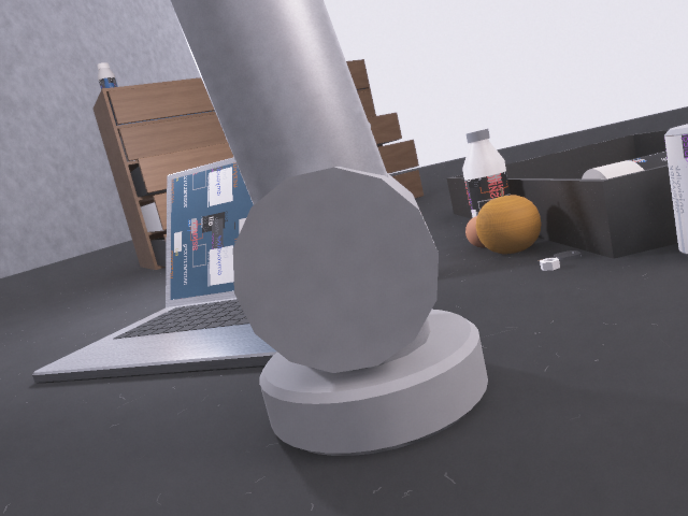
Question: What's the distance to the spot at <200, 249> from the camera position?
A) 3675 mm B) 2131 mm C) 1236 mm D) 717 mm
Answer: D

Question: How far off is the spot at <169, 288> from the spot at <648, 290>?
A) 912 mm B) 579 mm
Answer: B

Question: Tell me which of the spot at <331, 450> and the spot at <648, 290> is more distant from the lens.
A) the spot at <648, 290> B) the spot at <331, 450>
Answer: A

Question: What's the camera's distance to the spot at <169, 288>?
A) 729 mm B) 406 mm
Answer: A

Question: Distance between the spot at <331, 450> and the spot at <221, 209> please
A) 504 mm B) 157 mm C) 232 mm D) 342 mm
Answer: A

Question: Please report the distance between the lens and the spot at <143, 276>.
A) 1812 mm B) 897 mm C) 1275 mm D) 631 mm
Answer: C

